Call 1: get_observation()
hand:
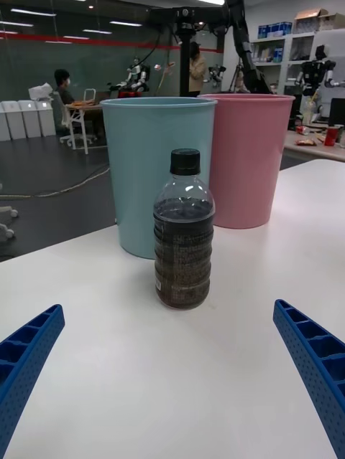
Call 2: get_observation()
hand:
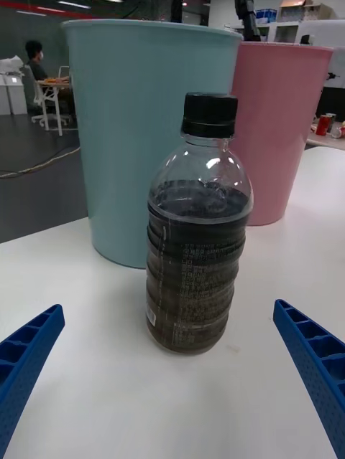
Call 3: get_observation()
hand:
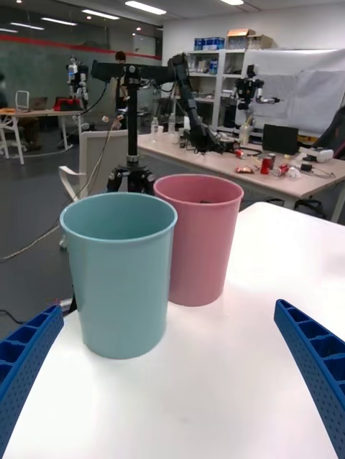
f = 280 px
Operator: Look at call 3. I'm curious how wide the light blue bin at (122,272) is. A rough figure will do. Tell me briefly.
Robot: The light blue bin at (122,272): about 14 centimetres.
